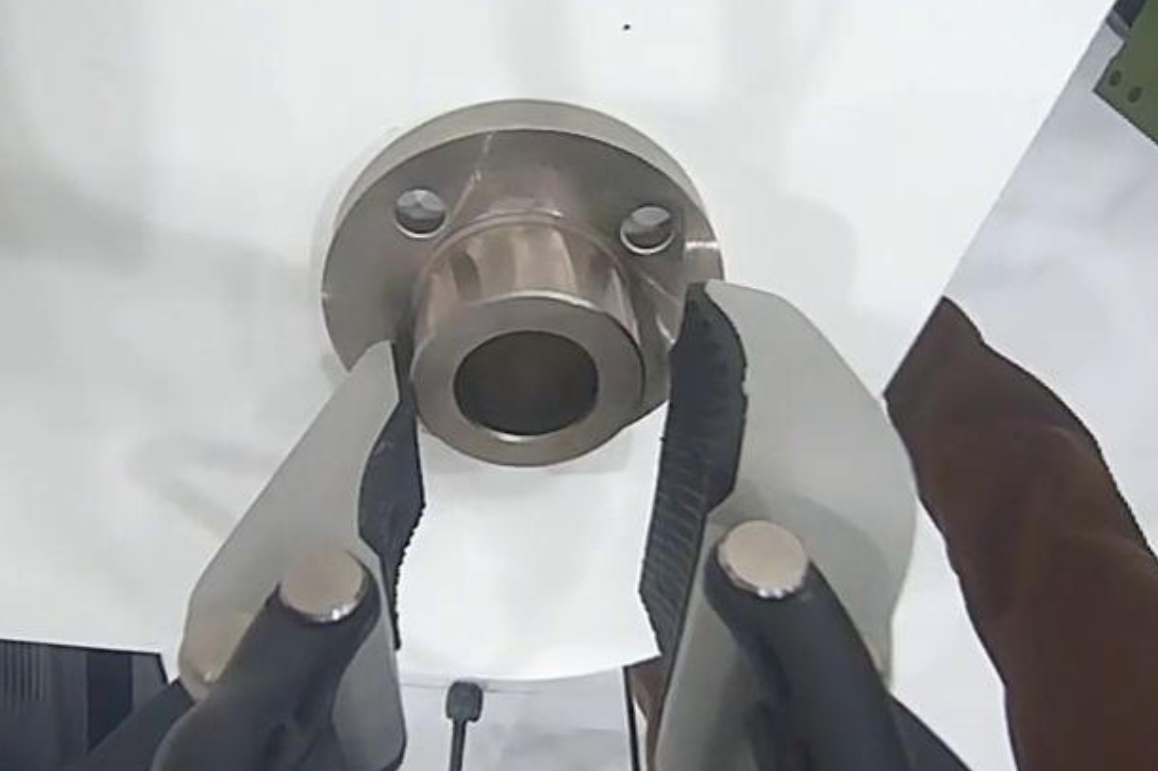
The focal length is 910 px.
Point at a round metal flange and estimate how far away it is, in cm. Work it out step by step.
Location: (527, 251)
Edges: (442, 440), (589, 109)
Apparent span = sqrt((589 - 442)^2 + (440 - 109)^2) = 362 px
True span: about 4.4 cm
Distance = focal length * true span / apparent span = 910 * 4.4 / 362 = 11.1 cm
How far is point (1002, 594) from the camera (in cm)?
58.0
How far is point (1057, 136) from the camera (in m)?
0.798
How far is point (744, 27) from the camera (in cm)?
10.8
